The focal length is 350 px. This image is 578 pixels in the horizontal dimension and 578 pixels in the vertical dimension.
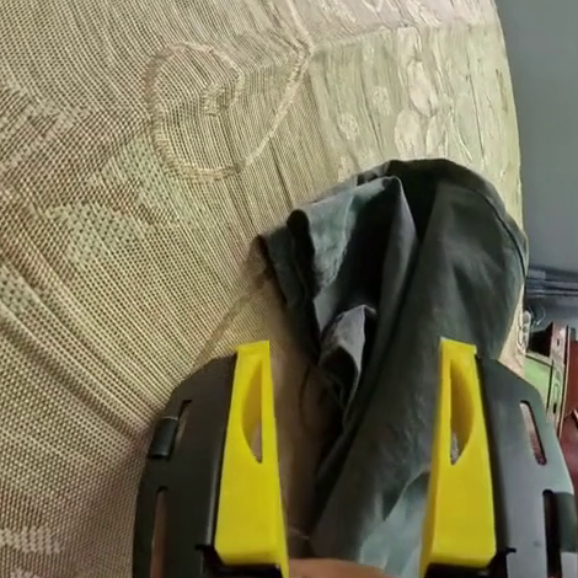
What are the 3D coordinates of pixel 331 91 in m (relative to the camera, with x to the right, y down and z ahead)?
(0.026, -0.148, 0.240)

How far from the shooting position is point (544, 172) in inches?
73.26

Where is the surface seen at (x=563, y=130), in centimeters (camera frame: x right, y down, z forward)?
(162.8, -108.3, 162.5)

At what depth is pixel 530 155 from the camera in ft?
6.049

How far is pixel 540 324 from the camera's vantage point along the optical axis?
2171 millimetres

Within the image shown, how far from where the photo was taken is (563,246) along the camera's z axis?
6.832ft

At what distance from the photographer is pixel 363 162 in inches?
10.87

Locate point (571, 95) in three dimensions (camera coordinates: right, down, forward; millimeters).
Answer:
(1581, -1264, 1472)

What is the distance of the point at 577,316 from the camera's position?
222.3cm

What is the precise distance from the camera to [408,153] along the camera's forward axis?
0.356 metres

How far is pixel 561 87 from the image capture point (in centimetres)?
148.4

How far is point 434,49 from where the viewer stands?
43.1 centimetres
